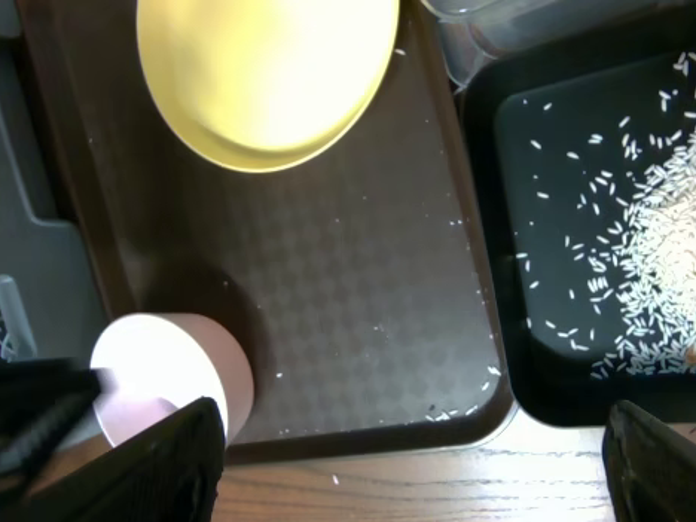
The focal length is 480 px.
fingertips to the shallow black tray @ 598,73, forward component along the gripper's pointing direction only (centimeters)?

It's 19.8 cm.

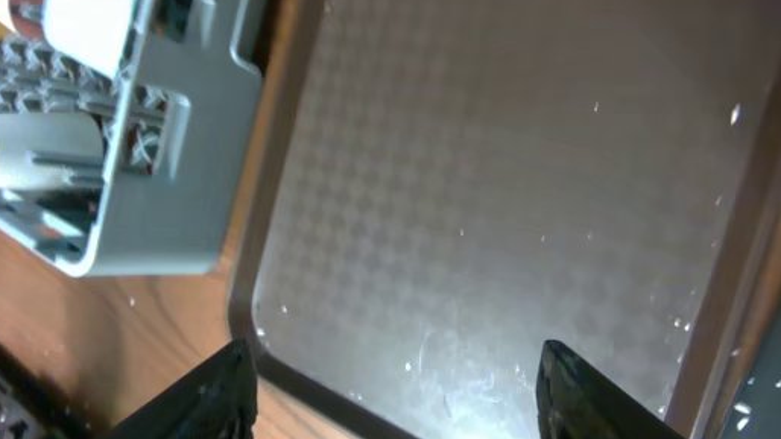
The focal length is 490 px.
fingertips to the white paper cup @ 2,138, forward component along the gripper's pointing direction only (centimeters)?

It's 28.8 cm.

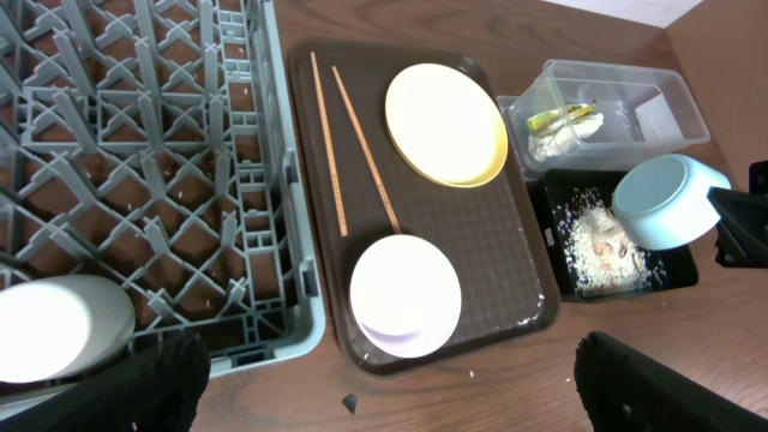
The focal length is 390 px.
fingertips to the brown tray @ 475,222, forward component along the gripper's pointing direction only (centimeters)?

It's 38.1 cm.

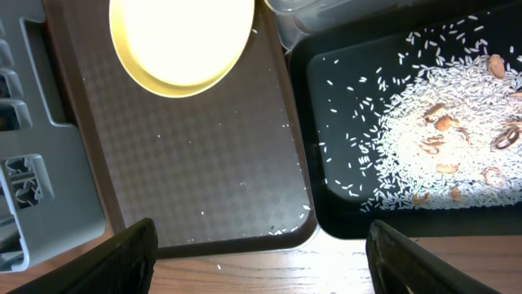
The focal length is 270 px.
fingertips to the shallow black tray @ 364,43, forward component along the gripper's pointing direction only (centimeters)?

It's 19.5 cm.

